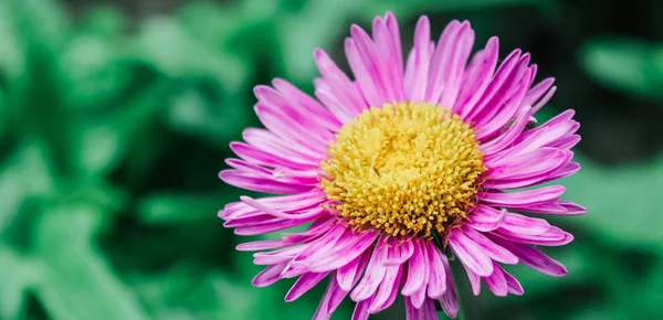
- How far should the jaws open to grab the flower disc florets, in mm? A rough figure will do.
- 19 mm
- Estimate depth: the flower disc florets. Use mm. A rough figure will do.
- 132 mm
